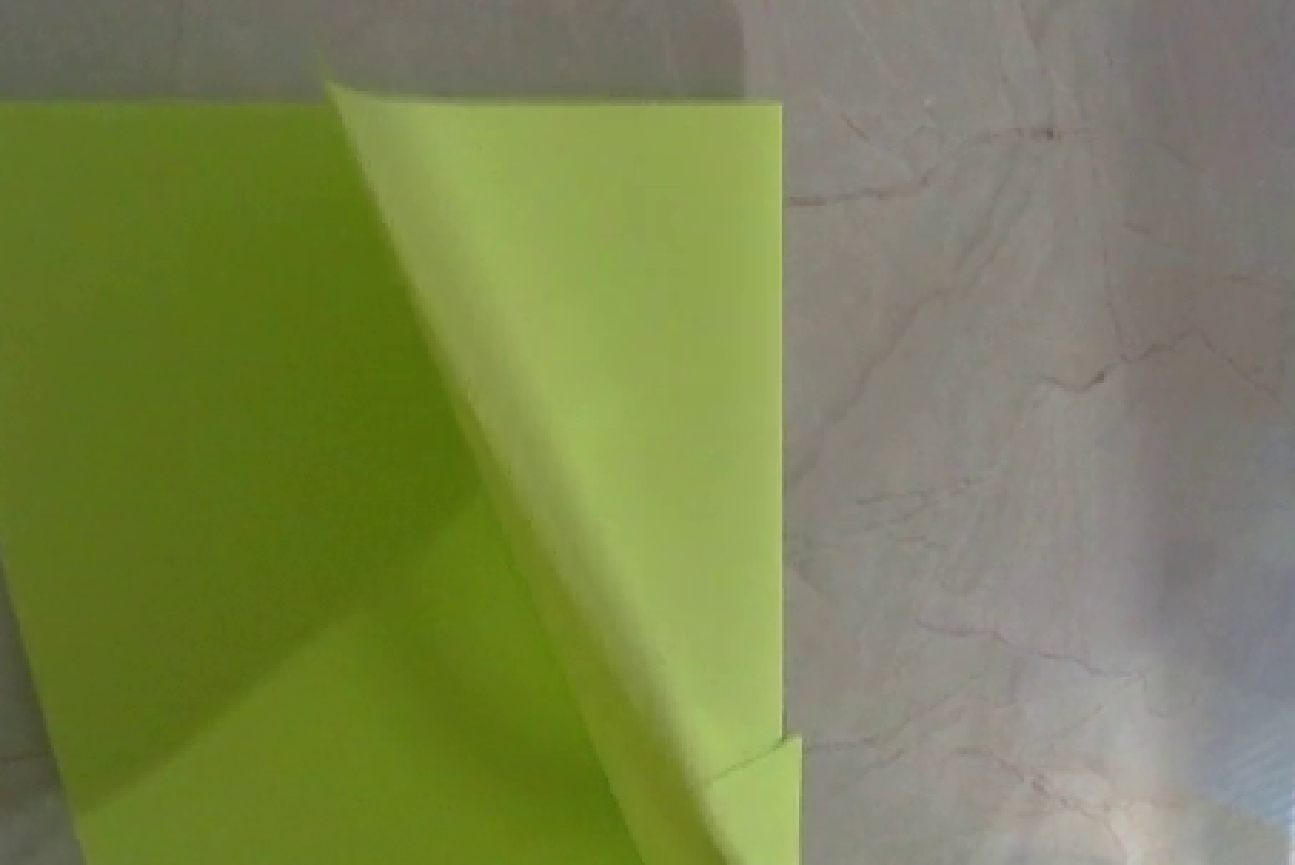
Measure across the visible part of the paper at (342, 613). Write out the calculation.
Physical span ≈ 9.4 cm
Opposite edges: (28, 648), (777, 567)
Apparent span = √((777 − 28)² + (648 − 567)²) = 753 px
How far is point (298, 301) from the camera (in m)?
0.108
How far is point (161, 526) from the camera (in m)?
0.103
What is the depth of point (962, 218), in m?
0.183
